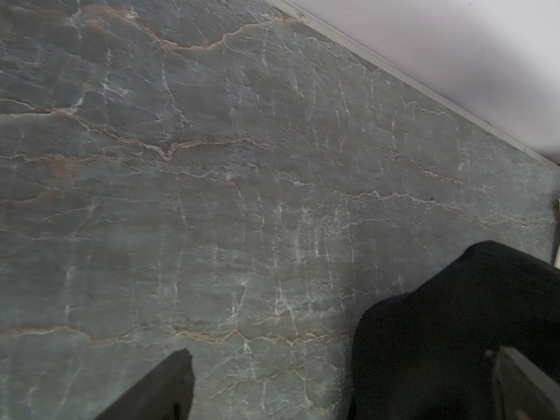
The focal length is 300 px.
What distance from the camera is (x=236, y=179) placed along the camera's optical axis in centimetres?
19.4

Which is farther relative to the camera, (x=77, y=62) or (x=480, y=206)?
(x=480, y=206)

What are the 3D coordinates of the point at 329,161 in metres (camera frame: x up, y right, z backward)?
(0.033, 0.036, -0.215)

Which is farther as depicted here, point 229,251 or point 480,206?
point 480,206

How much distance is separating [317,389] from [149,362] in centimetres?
9.1

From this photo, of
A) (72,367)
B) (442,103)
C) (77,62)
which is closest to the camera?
(72,367)

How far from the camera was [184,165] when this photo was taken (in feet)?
0.614

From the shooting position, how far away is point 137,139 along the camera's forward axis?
0.183 meters

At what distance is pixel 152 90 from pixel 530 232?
340 mm

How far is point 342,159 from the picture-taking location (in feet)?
0.716

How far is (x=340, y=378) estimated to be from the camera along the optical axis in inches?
7.43

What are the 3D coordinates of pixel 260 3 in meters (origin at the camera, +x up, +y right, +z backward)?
(0.141, -0.013, -0.223)

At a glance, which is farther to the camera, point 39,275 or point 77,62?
point 77,62

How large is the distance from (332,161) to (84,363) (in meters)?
0.167

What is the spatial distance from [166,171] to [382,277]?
151 mm

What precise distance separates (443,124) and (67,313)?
0.287 metres

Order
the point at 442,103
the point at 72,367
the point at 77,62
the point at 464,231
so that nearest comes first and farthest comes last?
the point at 72,367, the point at 77,62, the point at 464,231, the point at 442,103

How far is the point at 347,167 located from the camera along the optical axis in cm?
21.8

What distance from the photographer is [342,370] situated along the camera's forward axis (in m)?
0.190

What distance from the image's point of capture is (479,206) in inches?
9.88

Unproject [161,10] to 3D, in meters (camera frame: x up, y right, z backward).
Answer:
(0.116, -0.071, -0.200)

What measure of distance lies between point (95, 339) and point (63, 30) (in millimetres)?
150

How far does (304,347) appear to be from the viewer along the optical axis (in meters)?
0.186
